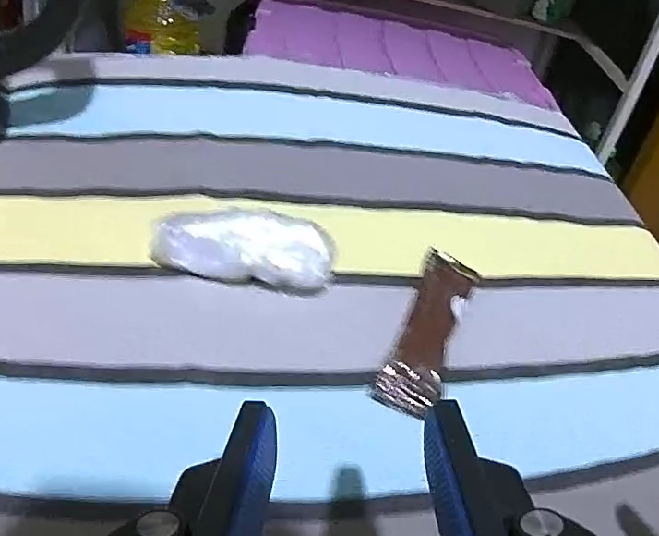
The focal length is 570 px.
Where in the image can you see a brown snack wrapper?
[423, 334]

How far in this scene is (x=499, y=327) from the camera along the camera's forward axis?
246 millimetres

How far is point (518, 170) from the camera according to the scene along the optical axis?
0.346 m

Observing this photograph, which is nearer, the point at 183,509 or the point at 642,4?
the point at 183,509

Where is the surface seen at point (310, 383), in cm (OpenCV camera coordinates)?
(-0.7, 4.3, 20.8)

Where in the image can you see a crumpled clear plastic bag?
(243, 249)

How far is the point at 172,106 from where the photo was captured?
32.1cm

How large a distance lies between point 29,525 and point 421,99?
1.134 feet

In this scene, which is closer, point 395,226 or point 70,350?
point 70,350

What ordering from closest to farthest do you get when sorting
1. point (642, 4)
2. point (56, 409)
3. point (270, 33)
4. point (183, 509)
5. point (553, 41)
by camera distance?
1. point (183, 509)
2. point (56, 409)
3. point (270, 33)
4. point (642, 4)
5. point (553, 41)

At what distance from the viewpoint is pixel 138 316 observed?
215 mm

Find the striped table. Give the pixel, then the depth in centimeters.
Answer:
[83, 418], 17.9 centimeters

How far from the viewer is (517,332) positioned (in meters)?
0.246

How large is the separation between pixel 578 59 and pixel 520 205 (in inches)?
40.02

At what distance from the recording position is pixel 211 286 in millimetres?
233

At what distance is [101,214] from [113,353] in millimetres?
80

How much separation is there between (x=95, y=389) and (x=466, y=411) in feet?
0.457

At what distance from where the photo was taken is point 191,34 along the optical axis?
1125mm

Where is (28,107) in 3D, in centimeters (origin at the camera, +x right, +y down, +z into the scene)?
(-18.5, -9.7, 30.2)

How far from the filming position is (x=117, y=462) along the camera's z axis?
0.170 meters
